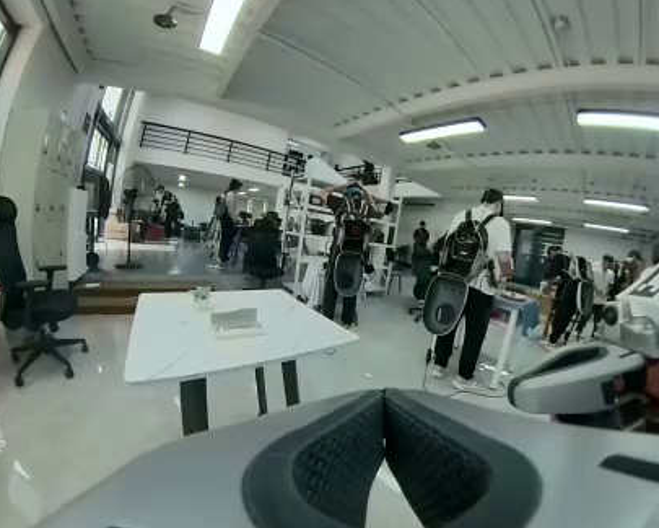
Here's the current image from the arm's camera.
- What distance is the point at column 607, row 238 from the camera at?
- About 3.174 m from the camera.
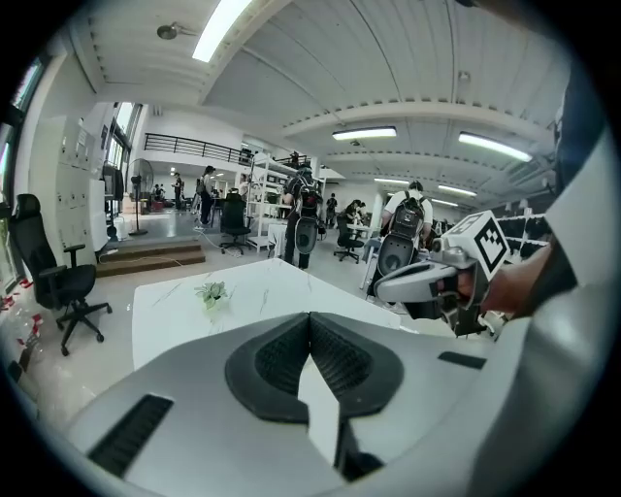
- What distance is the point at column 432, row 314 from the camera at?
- About 0.158 m from the camera.
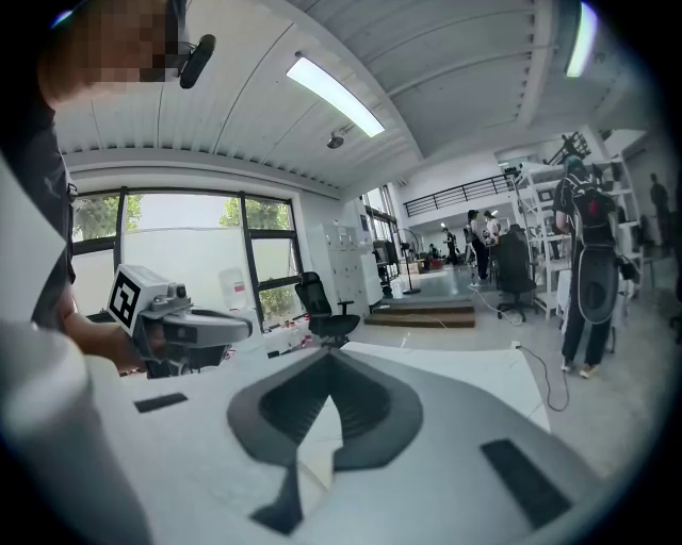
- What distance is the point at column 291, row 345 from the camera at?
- About 2.095 m from the camera.
